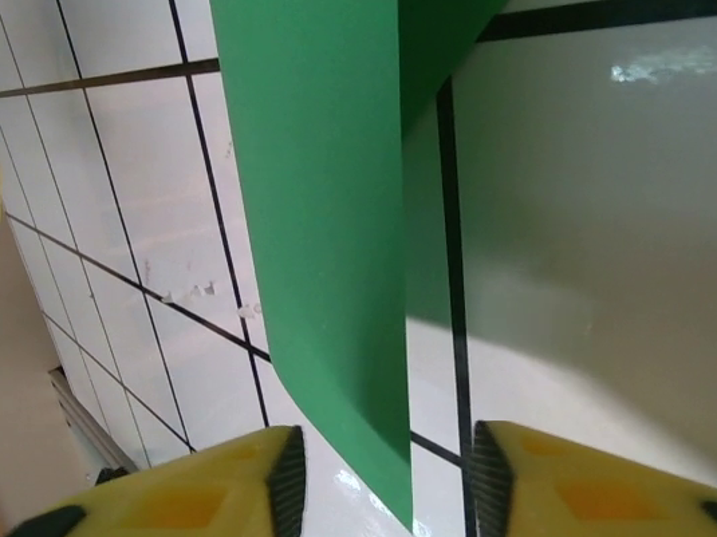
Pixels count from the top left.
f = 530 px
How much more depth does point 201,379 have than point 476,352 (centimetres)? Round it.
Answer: 14
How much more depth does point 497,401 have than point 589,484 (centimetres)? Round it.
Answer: 5
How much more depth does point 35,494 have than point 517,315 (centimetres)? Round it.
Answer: 57
